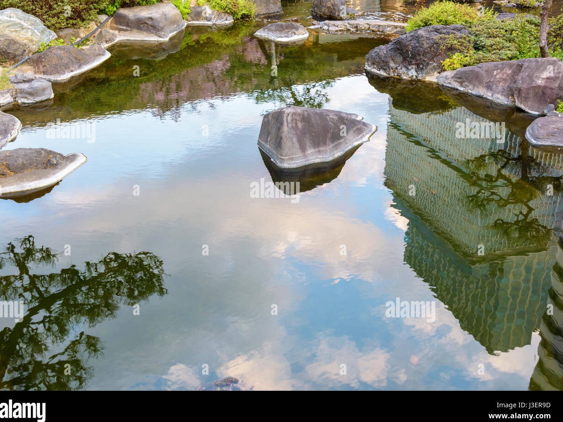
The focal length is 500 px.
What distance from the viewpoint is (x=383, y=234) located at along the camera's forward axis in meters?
10.4

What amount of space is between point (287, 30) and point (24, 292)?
20.4m

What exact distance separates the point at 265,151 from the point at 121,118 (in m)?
5.59

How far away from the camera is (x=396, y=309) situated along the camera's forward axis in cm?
855

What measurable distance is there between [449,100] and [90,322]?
14.2 meters

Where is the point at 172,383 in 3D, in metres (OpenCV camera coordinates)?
(-1.57, 2.49, 7.15)

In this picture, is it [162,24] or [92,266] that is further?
[162,24]

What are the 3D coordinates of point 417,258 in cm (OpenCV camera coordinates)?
(264, 92, 973)

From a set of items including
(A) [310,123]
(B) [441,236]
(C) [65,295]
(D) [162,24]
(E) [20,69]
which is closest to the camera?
(C) [65,295]

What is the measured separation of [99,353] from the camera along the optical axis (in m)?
7.67

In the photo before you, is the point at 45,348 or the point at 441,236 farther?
the point at 441,236

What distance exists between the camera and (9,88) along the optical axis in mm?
17180

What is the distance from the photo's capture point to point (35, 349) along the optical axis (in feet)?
25.6

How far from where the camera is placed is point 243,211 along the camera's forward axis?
36.8 feet

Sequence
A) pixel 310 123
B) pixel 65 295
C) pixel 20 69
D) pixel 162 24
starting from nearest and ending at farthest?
1. pixel 65 295
2. pixel 310 123
3. pixel 20 69
4. pixel 162 24

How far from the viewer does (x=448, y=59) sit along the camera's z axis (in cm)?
1907

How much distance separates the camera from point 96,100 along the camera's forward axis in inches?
696

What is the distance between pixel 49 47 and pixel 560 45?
1981 centimetres

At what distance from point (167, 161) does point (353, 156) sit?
5.05 m

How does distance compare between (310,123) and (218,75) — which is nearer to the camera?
(310,123)

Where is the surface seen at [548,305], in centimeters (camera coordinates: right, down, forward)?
(482, 171, 909)

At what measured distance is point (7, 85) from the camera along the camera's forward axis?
17.3 metres
